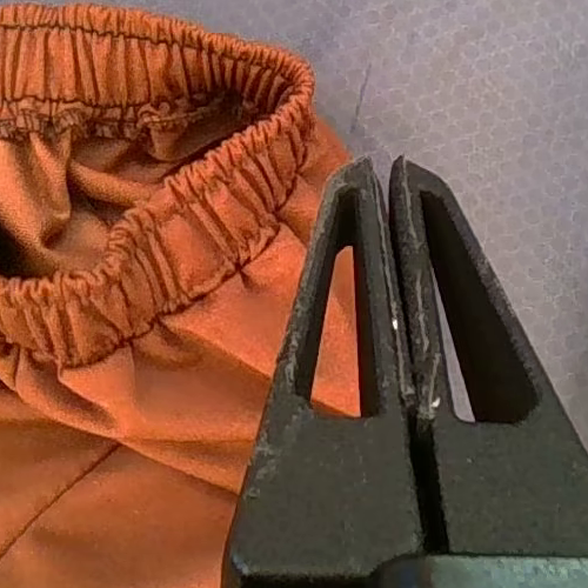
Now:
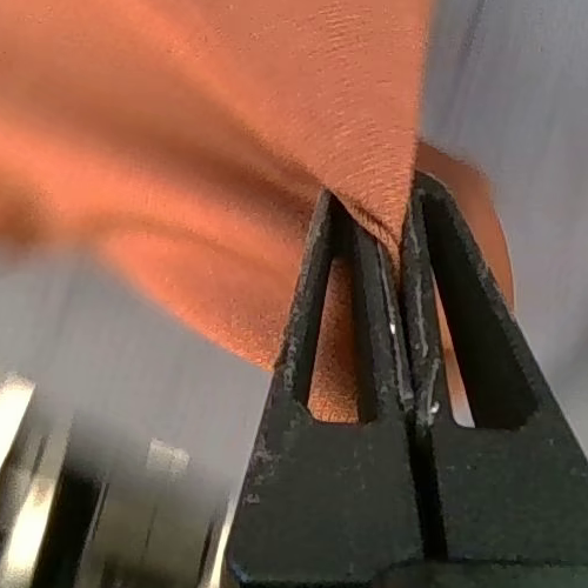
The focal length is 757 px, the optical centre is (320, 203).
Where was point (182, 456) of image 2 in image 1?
out of view
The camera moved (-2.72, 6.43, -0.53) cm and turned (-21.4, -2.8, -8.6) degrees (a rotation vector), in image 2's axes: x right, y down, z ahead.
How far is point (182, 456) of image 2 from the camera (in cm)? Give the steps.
Same point in image 1: out of view, so can't triangulate
Depth by eye: about 37.4 cm
